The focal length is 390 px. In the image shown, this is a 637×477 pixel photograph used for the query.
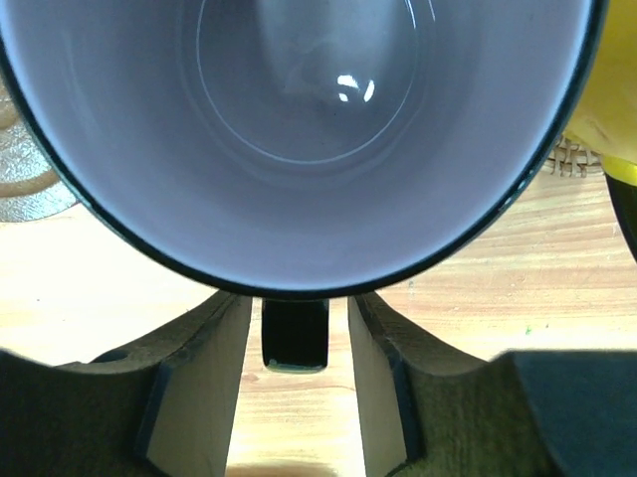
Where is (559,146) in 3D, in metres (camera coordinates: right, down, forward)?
(0.096, -0.035, 0.151)

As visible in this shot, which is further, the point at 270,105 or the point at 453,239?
the point at 270,105

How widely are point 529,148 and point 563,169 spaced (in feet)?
0.36

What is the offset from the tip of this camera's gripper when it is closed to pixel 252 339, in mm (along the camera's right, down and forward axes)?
(-25, 32, 42)

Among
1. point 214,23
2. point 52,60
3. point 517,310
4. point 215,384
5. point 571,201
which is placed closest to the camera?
point 52,60

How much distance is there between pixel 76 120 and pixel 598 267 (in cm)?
20.6

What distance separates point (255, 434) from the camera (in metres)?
0.22

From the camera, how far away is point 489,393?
1.55 inches

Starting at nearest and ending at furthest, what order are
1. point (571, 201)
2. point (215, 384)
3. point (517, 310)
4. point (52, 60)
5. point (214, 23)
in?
point (52, 60)
point (215, 384)
point (214, 23)
point (571, 201)
point (517, 310)

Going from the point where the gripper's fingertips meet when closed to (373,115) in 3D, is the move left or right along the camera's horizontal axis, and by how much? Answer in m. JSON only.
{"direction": "right", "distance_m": 0.027}

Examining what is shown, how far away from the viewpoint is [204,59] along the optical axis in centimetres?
13.0

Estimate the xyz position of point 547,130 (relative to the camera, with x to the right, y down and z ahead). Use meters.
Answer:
(0.038, -0.017, 0.063)

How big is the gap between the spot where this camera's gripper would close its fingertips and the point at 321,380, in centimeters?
7.7

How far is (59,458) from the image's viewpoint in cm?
4.5

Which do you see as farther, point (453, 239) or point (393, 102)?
point (393, 102)

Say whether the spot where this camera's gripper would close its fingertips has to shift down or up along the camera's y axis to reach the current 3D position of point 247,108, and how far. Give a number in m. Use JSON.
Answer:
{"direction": "up", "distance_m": 0.065}

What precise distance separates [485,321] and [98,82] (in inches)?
7.19

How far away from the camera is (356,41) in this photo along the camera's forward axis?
0.13 m

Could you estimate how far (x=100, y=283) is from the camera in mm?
179

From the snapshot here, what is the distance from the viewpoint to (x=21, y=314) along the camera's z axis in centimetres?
18.5

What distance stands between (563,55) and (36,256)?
0.670ft

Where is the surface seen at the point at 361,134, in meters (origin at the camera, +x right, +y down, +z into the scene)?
(0.017, -0.037, 0.141)

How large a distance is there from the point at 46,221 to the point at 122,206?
0.13 meters

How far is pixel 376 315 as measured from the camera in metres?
0.10

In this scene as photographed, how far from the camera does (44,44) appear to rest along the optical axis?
6.2cm

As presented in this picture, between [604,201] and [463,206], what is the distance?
0.441 feet

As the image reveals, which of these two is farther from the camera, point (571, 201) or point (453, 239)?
point (571, 201)
